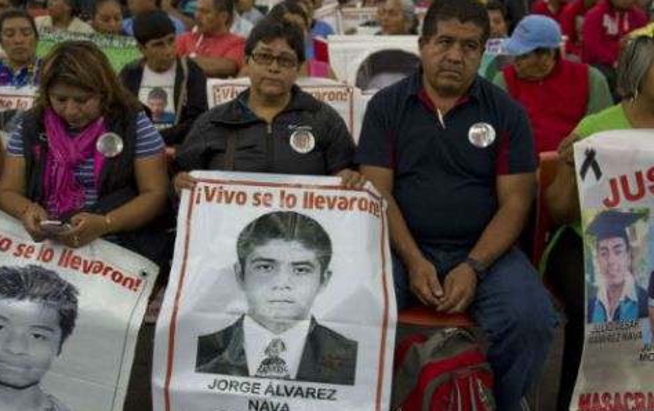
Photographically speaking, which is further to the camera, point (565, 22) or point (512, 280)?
point (565, 22)

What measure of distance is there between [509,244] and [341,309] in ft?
2.24

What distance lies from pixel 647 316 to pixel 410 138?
979mm

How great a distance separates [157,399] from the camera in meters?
2.15

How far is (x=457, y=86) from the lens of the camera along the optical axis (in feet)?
8.34

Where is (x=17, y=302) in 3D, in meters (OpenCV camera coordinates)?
(-1.00, 0.31, 2.23)

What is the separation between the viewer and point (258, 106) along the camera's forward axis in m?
2.71

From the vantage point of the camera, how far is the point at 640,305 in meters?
2.30

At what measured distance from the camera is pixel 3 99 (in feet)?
12.6

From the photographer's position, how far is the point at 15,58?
13.0ft

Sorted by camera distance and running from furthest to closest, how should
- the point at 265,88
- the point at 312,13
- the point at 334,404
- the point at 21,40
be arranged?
the point at 312,13 > the point at 21,40 > the point at 265,88 > the point at 334,404

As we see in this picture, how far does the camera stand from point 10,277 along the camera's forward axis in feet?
7.43

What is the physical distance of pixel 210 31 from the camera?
187 inches

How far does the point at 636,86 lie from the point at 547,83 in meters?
1.06

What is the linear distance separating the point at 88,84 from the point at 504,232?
61.7 inches

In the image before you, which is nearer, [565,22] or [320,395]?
[320,395]

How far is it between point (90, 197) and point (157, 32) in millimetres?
1389

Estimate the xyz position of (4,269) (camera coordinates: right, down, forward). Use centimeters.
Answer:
(-106, 21, 228)

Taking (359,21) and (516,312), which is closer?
(516,312)

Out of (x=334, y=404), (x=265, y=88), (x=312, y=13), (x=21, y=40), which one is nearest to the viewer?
(x=334, y=404)

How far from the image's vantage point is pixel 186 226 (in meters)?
2.35

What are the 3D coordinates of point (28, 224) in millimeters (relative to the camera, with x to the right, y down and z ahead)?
(-1003, 63, 2326)

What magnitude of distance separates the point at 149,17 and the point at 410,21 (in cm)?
274
